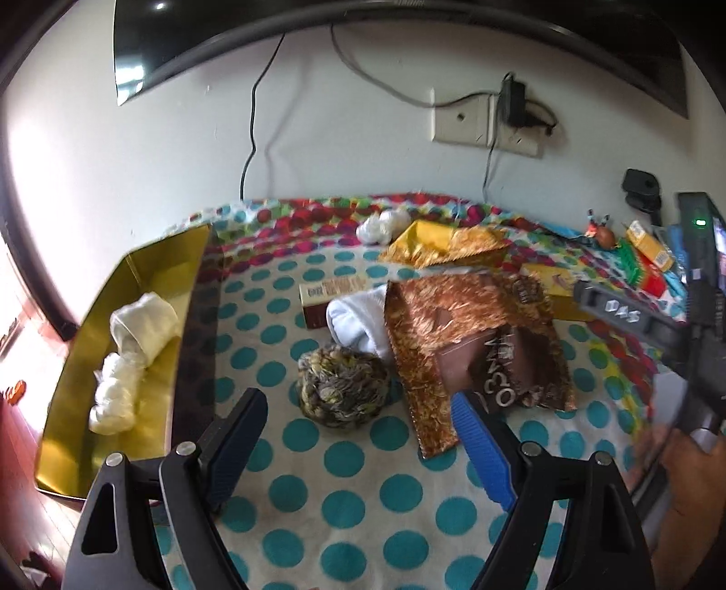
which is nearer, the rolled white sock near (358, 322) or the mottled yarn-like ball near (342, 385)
The mottled yarn-like ball.
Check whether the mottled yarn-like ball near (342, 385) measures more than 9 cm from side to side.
no
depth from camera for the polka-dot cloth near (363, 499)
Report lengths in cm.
Approximately 13.4 cm.
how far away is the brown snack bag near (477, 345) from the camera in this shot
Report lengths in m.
Looks like 0.153 m.
